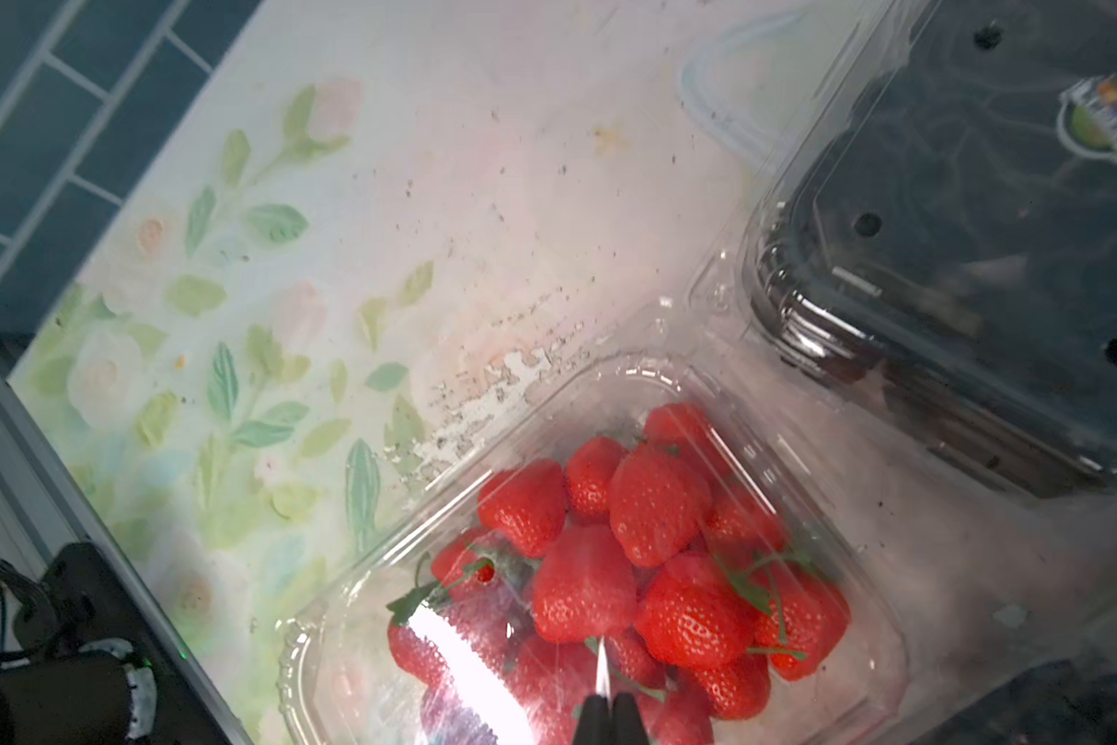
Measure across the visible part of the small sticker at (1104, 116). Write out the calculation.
True size: about 2.4 cm
Opposite edges: (1104, 76), (1104, 160)
Size in pixels = 160 - 76 = 84 px
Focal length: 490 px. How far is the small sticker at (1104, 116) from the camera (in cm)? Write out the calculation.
Distance = focal length * true size / size in pixels = 490 * 2.4 / 84 = 14.0 cm
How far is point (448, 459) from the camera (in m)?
0.27
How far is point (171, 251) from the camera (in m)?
0.34
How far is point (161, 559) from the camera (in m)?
0.30
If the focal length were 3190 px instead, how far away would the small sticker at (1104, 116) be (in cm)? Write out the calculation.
Distance = focal length * true size / size in pixels = 3190 * 2.4 / 84 = 91.1 cm
